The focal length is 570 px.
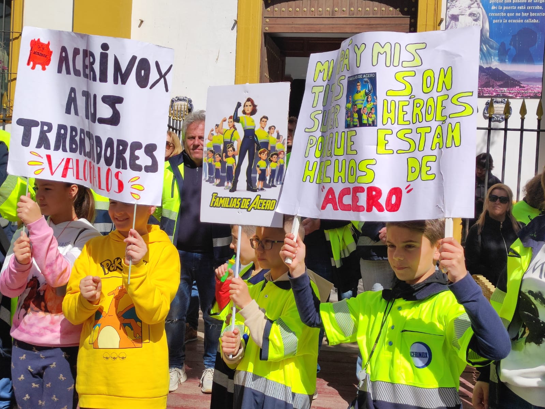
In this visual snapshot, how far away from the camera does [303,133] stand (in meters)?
2.67

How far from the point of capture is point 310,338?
8.85 feet

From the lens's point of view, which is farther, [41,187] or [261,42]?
[261,42]

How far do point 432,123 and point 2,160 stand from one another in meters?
3.17

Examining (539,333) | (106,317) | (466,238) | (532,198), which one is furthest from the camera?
(466,238)

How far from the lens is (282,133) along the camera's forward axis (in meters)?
2.79

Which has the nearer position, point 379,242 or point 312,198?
point 312,198

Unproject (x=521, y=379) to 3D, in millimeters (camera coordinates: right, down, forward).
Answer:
(984, 691, 2257)

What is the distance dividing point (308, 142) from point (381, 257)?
2.21m

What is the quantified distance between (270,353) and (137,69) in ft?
4.90

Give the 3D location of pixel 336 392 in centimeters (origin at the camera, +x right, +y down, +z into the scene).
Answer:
(50, 147, 446)

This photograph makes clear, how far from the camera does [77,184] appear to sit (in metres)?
3.21

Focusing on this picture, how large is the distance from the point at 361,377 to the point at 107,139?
163 centimetres

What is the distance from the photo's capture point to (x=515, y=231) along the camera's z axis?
16.2 ft

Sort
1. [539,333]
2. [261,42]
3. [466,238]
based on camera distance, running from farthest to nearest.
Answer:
1. [261,42]
2. [466,238]
3. [539,333]

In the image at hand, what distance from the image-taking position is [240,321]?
2943 millimetres

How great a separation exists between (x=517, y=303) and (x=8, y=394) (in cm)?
306

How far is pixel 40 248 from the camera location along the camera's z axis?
9.09 ft

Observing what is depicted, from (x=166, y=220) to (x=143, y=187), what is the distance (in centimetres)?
169

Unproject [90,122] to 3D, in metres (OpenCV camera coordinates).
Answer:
(-0.92, -0.41, 2.89)

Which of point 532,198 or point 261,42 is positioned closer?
point 532,198

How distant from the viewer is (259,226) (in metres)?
2.85

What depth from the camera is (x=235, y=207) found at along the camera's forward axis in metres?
2.87
